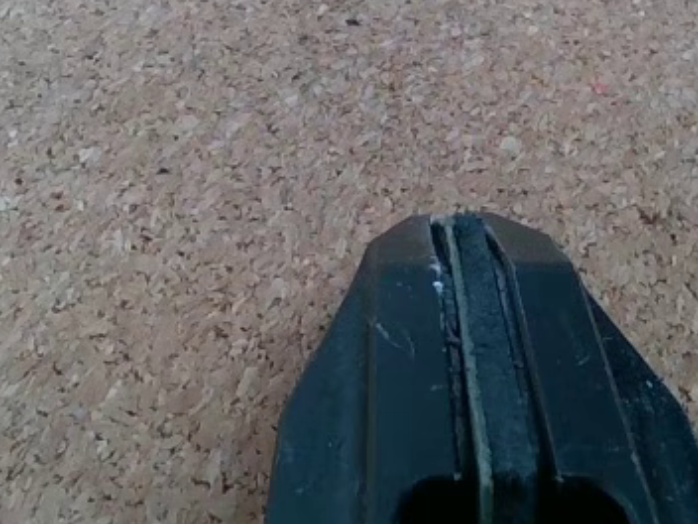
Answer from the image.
What is the depth value of the spot at pixel x=574, y=34 (centimeters)? Number only.
Answer:
13.0
What distance separates the spot at pixel x=260, y=251 from the camera (centimeters)? Number only.
Answer:
11.0
Find the distance between the spot at pixel x=336, y=235 and the camera. Answer in centimeters. Number only.
Answer:
11.1
Give the 3D distance separating the spot at pixel x=514, y=330 and the spot at pixel x=56, y=120. Answer in centimeters. Number only.
Answer:
8.4
which is deeper the spot at pixel x=437, y=350 or the spot at pixel x=56, y=120
Answer:
spot at pixel x=56, y=120
What's the distance to the spot at pixel x=514, y=330 from the camera position (centimeters)? Number only.
Answer:
7.2
what is distance of the spot at pixel x=540, y=306 to the camera
Answer in centimeters. Number only.
Answer:
7.4
